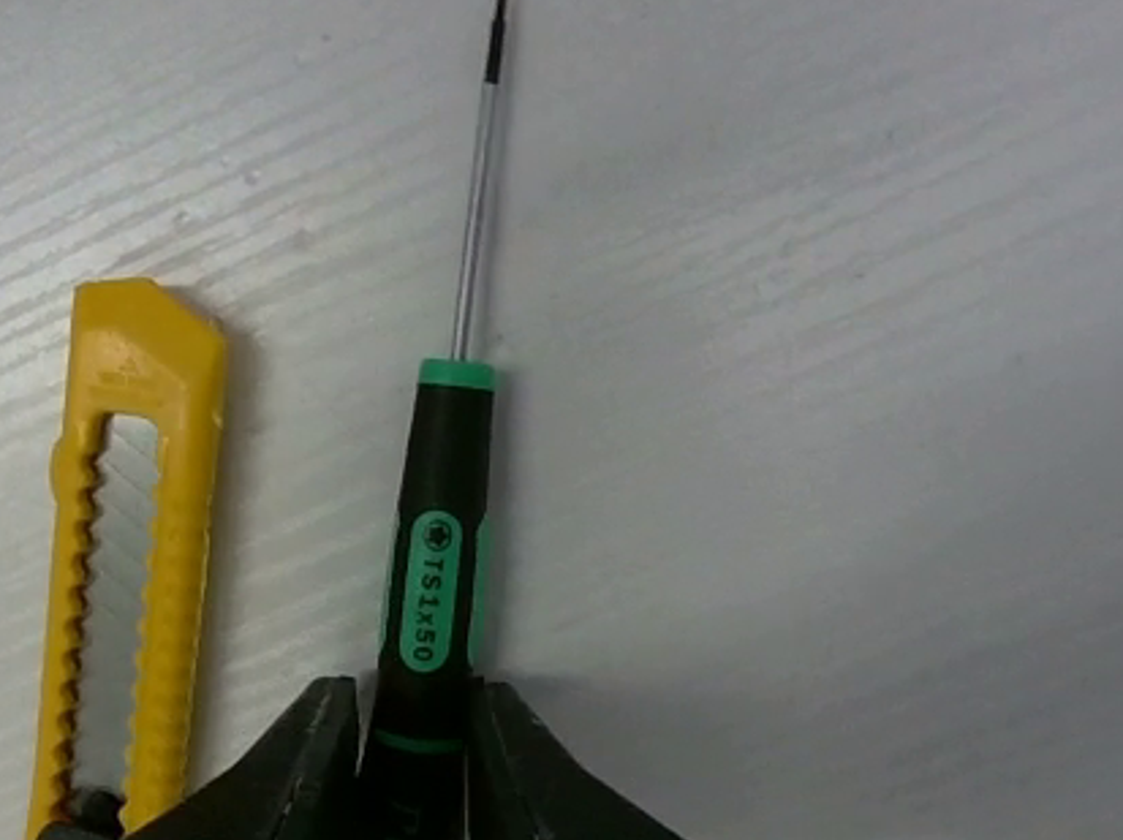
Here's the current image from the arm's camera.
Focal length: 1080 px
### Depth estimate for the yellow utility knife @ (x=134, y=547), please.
151 mm

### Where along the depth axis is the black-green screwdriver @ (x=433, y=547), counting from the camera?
136 mm

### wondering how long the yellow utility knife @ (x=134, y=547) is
78 mm

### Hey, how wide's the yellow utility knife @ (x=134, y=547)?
22 mm

